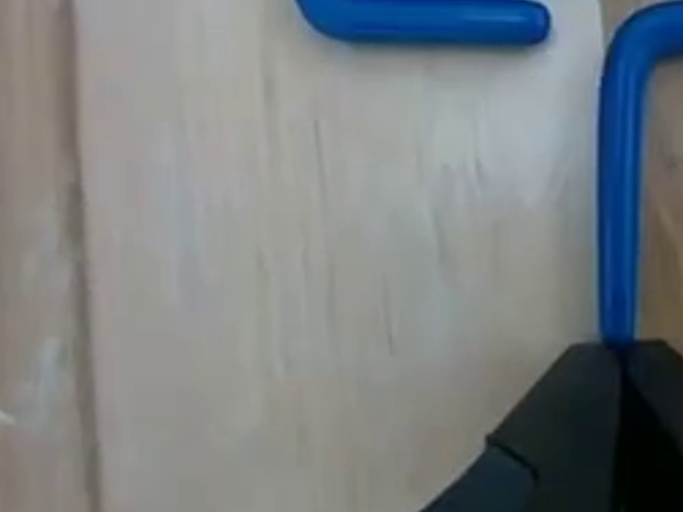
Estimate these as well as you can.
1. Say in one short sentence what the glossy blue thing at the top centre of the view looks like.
It looks like a smooth, bent rod with a rounded end, perhaps part of a hook or hex key.
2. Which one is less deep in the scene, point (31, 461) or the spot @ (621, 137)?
the spot @ (621, 137)
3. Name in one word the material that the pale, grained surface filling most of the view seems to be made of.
Wood
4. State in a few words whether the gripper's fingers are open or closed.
Closed, or nearly so
